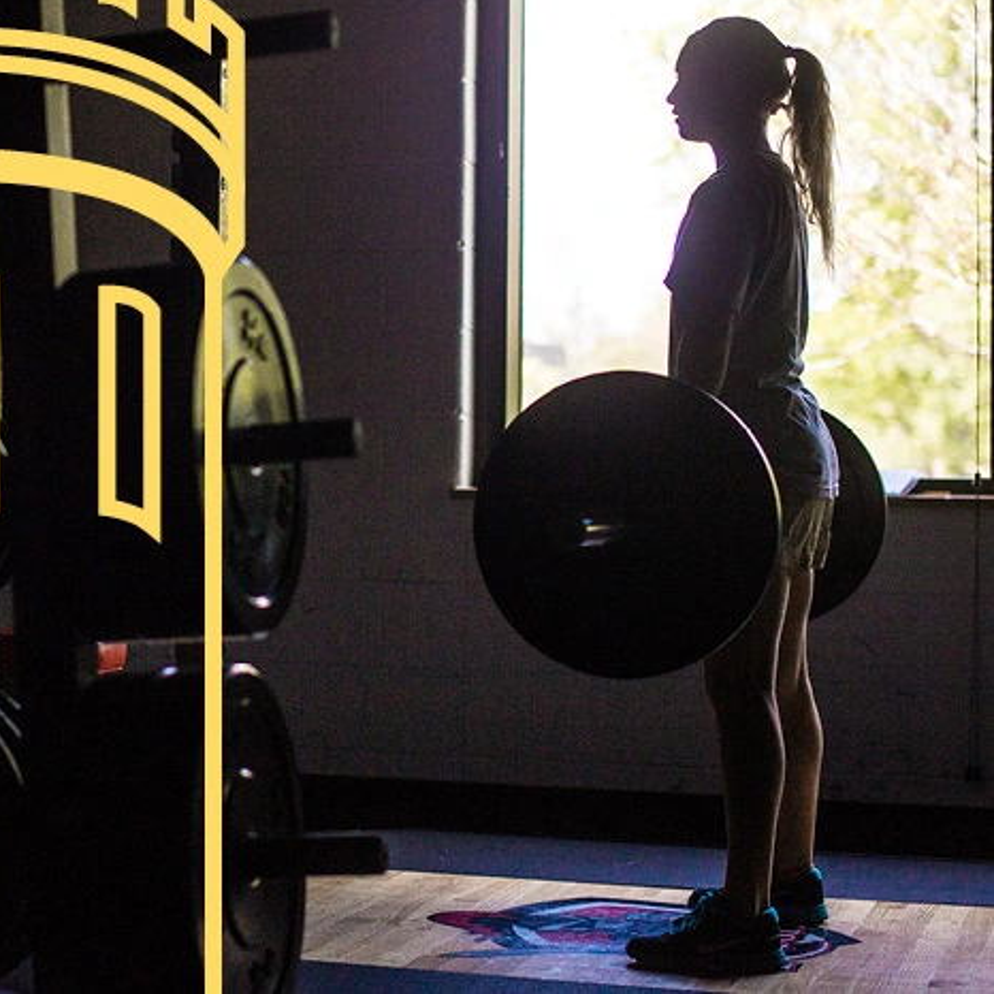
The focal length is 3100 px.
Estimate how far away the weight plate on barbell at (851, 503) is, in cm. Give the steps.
Opposite edges: (825, 410), (813, 619)
Actual size ≈ 35.6 cm
Size in the image = √((825 − 813)² + (619 − 410)²) = 209 px
Distance from the camera = focal length × actual size / size in the image = 3100 × 35.6 / 209 = 528.0 cm
